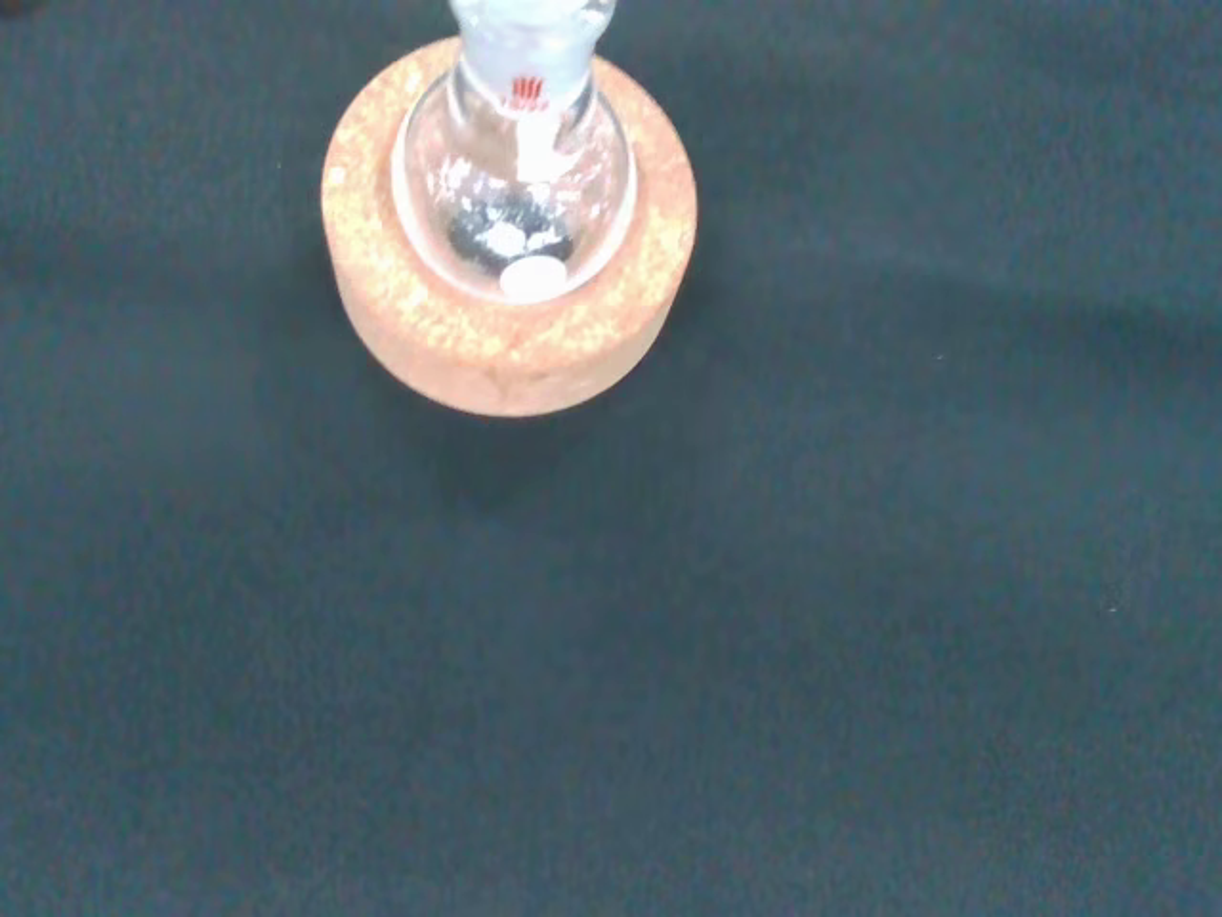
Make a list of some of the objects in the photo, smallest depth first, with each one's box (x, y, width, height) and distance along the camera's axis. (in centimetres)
clear glass flask: [391, 0, 245, 304], 22.5 cm
cork ring stand: [321, 38, 376, 378], 23.3 cm

